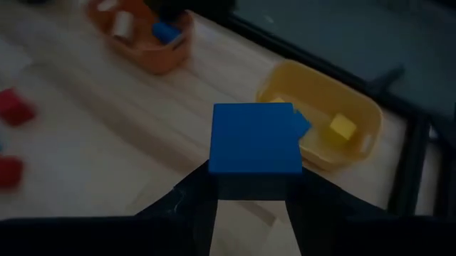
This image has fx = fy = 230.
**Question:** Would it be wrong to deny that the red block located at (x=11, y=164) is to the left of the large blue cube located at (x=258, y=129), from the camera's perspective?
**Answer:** yes

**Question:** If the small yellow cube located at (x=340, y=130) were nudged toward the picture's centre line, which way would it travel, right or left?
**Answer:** left

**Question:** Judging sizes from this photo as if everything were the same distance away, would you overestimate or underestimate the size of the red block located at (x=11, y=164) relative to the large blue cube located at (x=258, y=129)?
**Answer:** underestimate

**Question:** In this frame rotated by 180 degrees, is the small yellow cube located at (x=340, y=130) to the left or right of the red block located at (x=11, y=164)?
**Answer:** left

